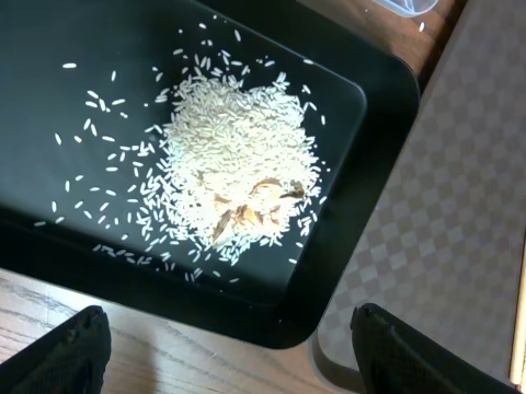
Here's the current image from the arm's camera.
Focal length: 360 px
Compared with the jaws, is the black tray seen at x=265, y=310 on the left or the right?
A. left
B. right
B.
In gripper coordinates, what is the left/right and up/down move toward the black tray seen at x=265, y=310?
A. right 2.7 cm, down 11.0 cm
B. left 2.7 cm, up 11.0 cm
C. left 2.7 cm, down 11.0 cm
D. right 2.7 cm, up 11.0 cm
A.
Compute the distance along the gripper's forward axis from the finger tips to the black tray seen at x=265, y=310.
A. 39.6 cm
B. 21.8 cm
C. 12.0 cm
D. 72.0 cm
C.
